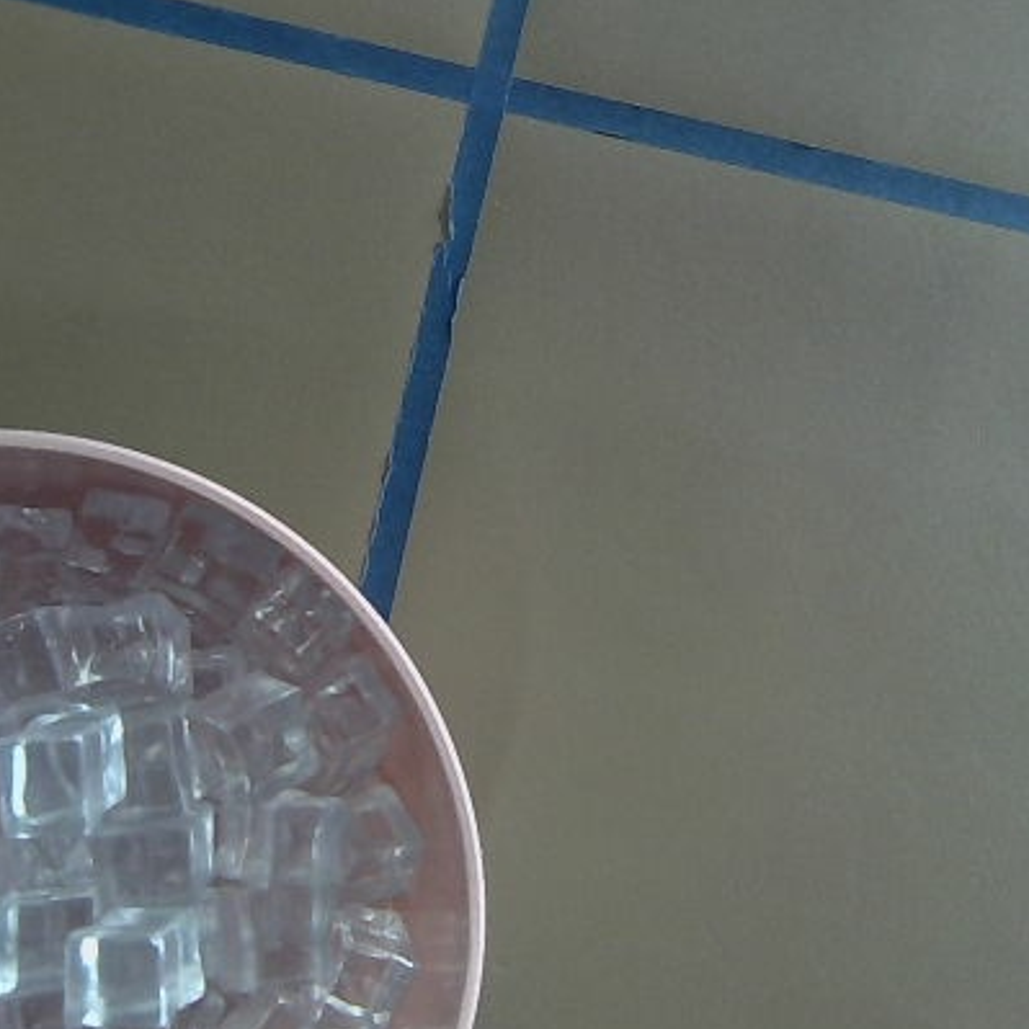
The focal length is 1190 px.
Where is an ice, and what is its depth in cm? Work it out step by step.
Location: (135, 960)
Edges: (68, 968), (199, 968)
Apparent size = 199 - 68 = 131 px
Real size: about 3.1 cm
Depth = focal length * real size / apparent size = 1190 * 3.1 / 131 = 28.2 cm
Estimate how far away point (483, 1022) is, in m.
0.345
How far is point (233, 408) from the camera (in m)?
0.339
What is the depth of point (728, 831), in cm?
34.6
